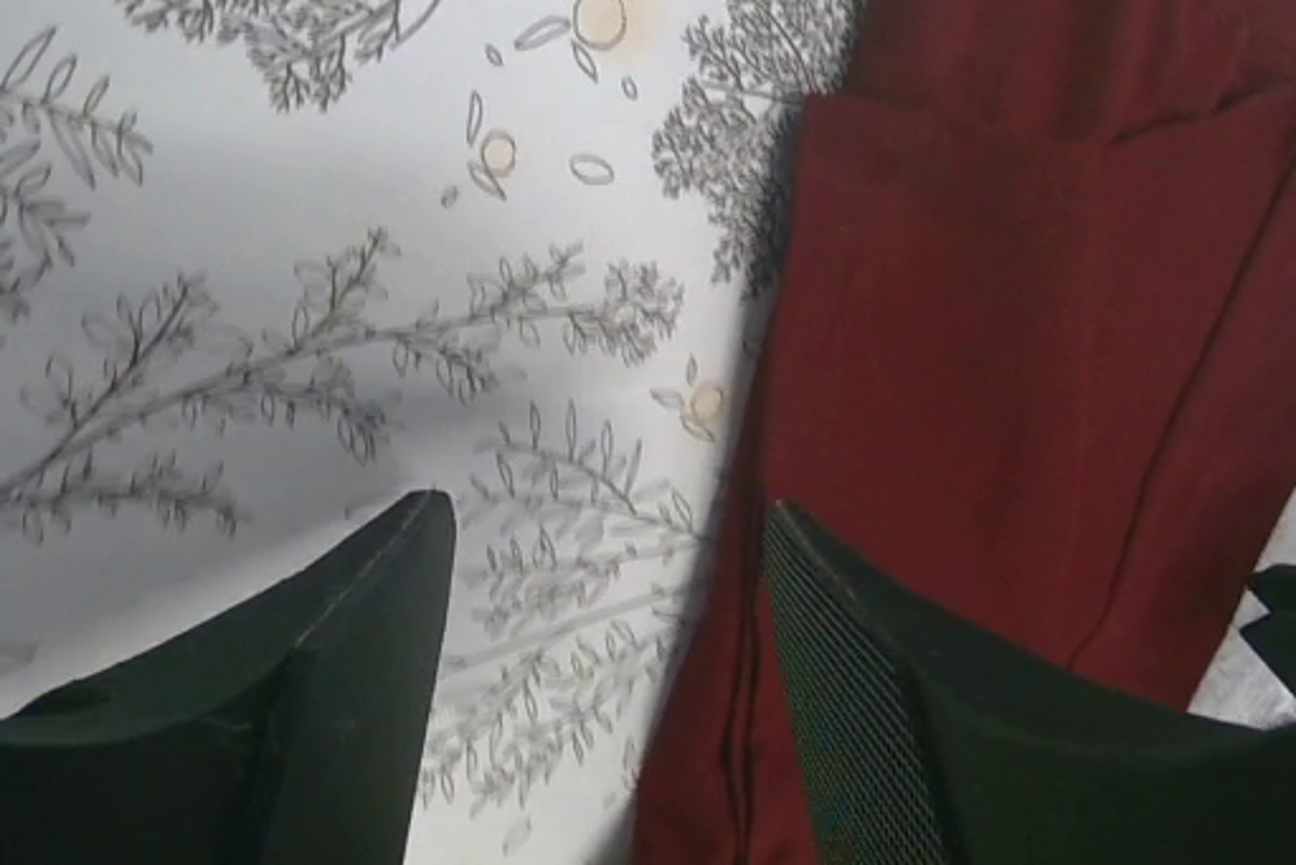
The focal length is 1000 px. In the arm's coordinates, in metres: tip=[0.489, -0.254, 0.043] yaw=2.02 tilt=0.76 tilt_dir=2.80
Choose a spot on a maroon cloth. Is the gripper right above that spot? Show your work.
Maroon cloth: pixel (1117, 211)
Where the gripper would land: (525, 463)
Gap right in the image ≈ 0.144 m
Gap up in the image ≈ 0.031 m
Image right, in the arm's axes = (cos(yaw), sin(yaw)) = (cos(2.02), sin(2.02)) = (-0.434, 0.901)
Image up, in the arm's axes = (-sin(yaw), cos(yaw)) = (-0.901, -0.434)
Move = gap right × image right + gap up × image up = 0.144 × (-0.434, 0.901) + 0.031 × (-0.901, -0.434) = (-0.090, 0.116) m
Goal = tip + move = (0.489, -0.254) + (-0.090, 0.116) = (0.399, -0.138) m
Distance to move = √((-0.090)² + 0.116²) = 0.147 m
Lined up (within 0.02 m)? 0.147 ≥ 0.02, so no
